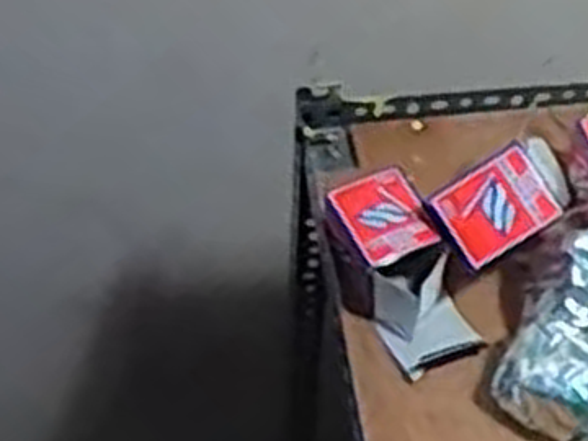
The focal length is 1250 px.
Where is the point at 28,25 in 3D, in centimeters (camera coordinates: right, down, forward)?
(-23.1, -17.0, 108.6)

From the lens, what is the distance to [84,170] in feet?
3.968

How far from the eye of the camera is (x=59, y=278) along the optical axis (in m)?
1.326

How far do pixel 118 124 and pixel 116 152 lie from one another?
3.5 cm

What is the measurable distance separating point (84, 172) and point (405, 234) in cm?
53.9

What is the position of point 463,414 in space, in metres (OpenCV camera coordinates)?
(0.099, 0.113, 0.743)

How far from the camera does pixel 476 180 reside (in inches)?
28.99

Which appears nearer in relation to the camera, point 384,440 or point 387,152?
point 384,440

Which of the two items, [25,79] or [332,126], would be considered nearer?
[332,126]

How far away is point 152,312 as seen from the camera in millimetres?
1371

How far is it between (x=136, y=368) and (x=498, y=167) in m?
0.786

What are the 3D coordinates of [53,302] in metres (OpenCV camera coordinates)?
(-0.258, 0.088, 1.360)

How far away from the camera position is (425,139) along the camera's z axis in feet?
2.883

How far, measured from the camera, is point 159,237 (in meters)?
1.281

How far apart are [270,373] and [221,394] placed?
0.222ft

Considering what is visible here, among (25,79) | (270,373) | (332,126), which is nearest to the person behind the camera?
(332,126)

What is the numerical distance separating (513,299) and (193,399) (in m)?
0.749

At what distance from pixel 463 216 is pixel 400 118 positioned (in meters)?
0.155

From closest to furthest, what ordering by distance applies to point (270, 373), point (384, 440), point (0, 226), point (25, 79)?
point (384, 440) < point (25, 79) < point (0, 226) < point (270, 373)

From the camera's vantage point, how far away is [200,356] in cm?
143.0

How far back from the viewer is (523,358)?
717 millimetres

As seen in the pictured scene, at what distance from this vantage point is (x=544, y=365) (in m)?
0.708

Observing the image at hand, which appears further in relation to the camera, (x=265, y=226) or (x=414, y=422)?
(x=265, y=226)
